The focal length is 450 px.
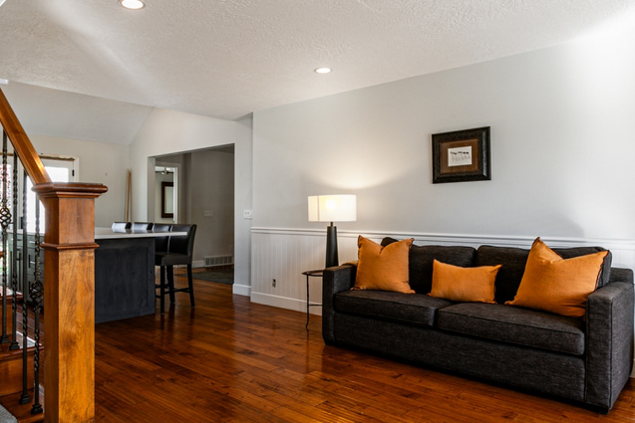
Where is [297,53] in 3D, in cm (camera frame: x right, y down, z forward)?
(-18, -123, 362)

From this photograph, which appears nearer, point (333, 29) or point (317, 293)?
point (333, 29)

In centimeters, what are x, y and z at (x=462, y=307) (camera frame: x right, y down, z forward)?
(96, 66, 328)

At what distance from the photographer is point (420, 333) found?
333cm

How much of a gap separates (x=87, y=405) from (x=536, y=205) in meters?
3.49

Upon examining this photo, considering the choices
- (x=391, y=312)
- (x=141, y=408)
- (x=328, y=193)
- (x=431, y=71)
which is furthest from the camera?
(x=328, y=193)

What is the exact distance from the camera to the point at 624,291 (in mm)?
3042

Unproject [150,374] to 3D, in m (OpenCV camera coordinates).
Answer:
(-1.14, 1.11, 2.89)

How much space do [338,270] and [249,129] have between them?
2929 millimetres

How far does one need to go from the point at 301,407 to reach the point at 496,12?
105 inches

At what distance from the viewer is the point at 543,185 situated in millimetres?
3779

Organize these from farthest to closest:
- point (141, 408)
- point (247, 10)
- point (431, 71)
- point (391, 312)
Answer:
point (431, 71) → point (391, 312) → point (247, 10) → point (141, 408)

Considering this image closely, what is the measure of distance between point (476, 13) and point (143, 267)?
3639 millimetres

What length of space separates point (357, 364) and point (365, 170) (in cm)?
201

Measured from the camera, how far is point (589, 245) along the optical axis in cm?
361

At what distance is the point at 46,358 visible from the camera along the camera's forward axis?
1.33 meters

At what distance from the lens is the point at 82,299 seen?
1.32 metres

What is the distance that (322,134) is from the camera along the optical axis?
16.3 ft

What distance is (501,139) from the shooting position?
13.0 ft

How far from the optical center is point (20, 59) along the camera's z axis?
11.2 feet

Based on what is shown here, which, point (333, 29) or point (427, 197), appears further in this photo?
point (427, 197)

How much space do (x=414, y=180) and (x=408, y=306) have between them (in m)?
1.39

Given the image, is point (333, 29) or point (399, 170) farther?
point (399, 170)
